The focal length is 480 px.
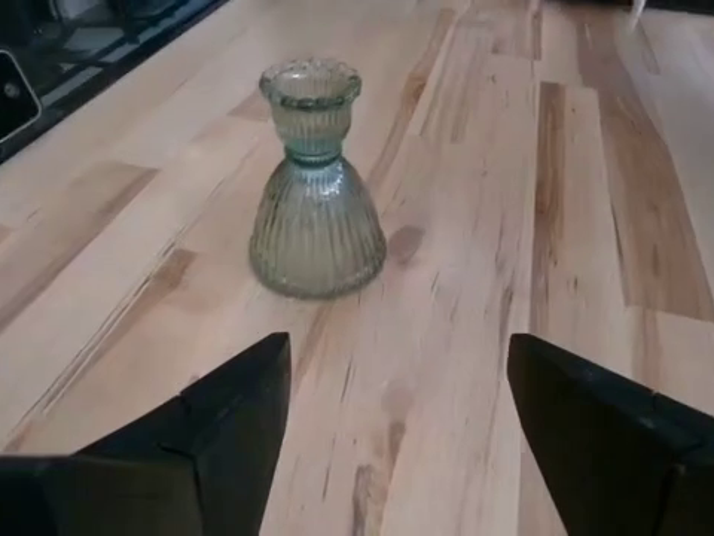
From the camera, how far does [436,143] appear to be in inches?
12.80

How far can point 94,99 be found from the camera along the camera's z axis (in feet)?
1.160

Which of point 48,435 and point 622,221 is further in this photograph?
point 622,221

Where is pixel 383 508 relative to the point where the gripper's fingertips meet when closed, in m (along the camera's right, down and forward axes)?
(-0.002, 0.065, 0.056)

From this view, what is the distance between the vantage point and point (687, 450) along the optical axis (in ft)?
0.186

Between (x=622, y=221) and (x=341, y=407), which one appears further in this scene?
(x=622, y=221)

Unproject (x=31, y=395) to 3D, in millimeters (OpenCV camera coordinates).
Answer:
(-131, 51, 191)

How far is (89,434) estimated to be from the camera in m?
0.181

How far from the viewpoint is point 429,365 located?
0.205 m

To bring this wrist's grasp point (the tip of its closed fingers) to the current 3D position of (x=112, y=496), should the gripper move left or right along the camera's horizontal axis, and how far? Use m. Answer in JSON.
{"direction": "left", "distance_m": 0.032}

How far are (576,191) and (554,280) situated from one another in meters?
0.082

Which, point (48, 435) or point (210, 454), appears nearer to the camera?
point (210, 454)

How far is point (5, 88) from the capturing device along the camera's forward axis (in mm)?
285

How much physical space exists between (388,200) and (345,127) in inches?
3.64

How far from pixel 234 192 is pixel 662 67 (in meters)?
0.393

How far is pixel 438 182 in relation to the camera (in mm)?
295

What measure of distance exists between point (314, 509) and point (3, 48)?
0.312 m

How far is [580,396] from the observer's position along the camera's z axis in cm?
7.6

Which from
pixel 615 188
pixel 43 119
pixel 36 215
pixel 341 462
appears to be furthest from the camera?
pixel 43 119

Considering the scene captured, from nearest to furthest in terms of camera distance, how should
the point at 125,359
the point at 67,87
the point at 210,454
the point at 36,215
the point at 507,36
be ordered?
the point at 210,454, the point at 125,359, the point at 36,215, the point at 67,87, the point at 507,36

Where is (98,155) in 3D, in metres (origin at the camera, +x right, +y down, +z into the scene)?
(-0.165, -0.072, 0.304)

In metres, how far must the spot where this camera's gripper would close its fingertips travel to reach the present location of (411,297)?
0.123

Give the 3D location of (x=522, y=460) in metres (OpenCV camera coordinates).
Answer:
(0.062, 0.072, 0.177)

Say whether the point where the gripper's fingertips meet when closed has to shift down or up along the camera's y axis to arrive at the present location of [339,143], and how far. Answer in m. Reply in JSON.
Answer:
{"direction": "up", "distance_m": 0.071}

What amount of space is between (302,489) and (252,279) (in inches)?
4.11

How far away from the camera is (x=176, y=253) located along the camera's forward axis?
0.247 m

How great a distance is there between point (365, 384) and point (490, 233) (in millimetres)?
118
